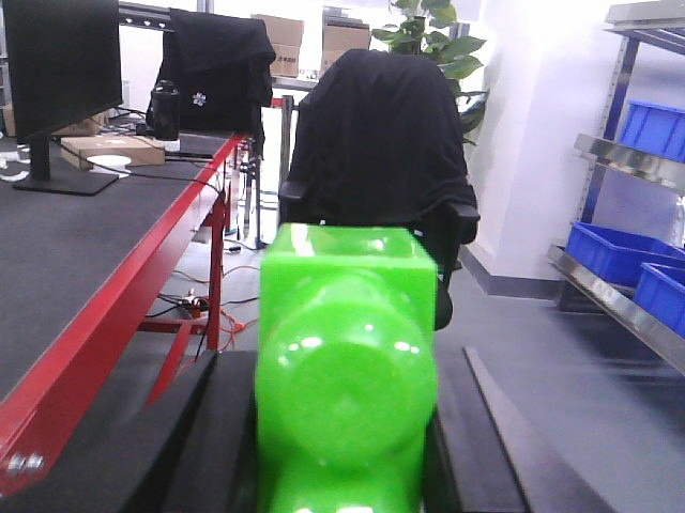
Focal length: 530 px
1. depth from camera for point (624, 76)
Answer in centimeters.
It's 241.1 cm away.
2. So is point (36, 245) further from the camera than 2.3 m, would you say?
No.
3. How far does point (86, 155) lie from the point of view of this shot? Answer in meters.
About 1.408 m.
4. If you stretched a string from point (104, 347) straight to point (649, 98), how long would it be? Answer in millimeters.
The distance is about 2649 mm.
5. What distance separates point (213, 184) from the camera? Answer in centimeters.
It's 148.3 cm away.
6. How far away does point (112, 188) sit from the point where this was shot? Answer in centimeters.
Approximately 127.4 cm.
